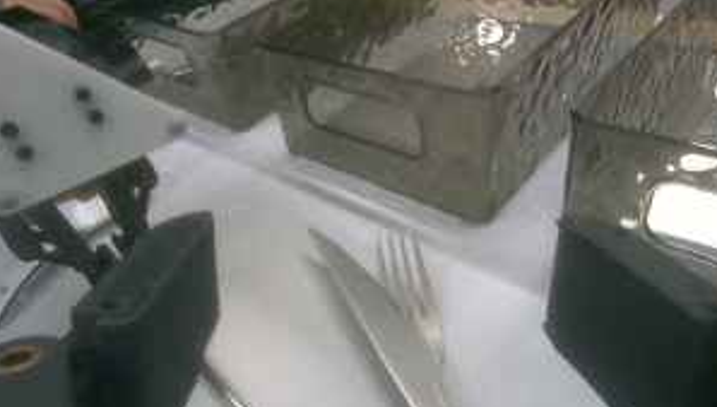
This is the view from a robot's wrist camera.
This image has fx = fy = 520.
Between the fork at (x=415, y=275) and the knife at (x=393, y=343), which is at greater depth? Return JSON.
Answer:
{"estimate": "fork"}
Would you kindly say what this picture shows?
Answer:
It shows a robot gripper's view of cutlery on a white surface in front of some see-through grey bins.
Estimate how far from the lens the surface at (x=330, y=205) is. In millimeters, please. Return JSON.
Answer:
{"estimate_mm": 304}
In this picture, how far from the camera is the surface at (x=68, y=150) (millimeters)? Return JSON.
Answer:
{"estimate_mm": 180}
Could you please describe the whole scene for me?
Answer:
A knife and a fork lie close together on a white surface, between two dark gripper fingers. Behind them are several clear, smoky-grey bins with cut-out handles. On the left, there is a white plate with dark fasteners and some black mechanical parts.
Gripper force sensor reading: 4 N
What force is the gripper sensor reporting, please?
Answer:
4 N
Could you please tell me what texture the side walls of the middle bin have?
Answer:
They have a rippled, wavy texture.
